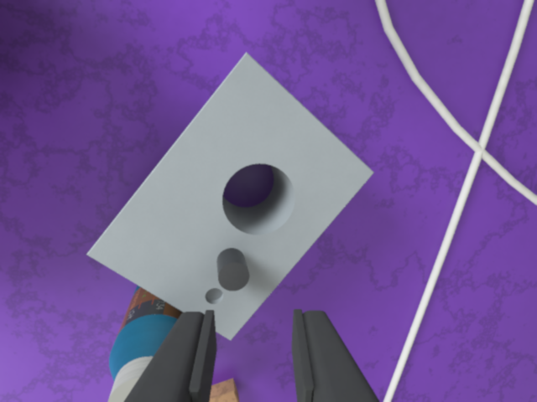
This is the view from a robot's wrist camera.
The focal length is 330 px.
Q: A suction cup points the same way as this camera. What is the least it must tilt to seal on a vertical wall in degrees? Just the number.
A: 72
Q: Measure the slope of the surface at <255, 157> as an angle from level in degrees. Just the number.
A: 0
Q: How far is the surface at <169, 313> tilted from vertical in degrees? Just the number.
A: 1
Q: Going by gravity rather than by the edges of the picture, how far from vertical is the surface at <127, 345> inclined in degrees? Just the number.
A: 25
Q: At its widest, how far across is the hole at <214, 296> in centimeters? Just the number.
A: 1
